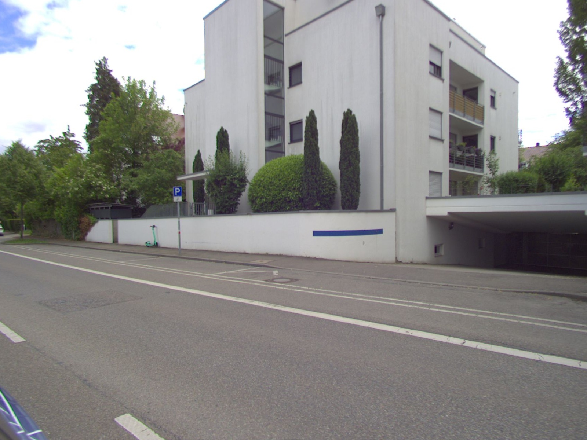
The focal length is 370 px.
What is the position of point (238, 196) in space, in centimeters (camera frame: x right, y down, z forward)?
(-256, -107, 1708)

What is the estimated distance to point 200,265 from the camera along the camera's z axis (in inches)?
529

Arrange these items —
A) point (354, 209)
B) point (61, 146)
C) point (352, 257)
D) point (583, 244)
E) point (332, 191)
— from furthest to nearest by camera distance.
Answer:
point (61, 146) → point (583, 244) → point (332, 191) → point (354, 209) → point (352, 257)

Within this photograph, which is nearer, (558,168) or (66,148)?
(558,168)

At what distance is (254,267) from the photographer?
40.7 feet

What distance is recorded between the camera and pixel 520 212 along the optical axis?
46.1 feet

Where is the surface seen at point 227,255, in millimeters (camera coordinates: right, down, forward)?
(-2810, 1449, 15549)

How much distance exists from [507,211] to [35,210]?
36964mm

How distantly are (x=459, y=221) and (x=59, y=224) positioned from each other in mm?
31006

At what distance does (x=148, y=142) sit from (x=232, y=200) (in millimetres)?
17158

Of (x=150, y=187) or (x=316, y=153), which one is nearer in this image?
(x=316, y=153)

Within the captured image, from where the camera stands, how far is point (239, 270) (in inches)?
464

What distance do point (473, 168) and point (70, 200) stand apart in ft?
93.6

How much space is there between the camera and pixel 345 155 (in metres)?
14.6

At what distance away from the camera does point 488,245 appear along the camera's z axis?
71.5ft

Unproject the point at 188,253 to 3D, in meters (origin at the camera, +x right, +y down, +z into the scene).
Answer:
(-4.85, 1.50, 16.98)

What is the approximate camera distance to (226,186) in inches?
653

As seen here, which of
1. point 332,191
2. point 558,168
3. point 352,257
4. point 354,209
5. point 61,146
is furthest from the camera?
point 61,146

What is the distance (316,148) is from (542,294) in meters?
9.58

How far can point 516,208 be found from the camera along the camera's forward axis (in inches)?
548

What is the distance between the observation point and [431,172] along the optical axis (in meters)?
17.1

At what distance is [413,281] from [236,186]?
952 cm

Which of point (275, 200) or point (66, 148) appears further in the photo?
point (66, 148)
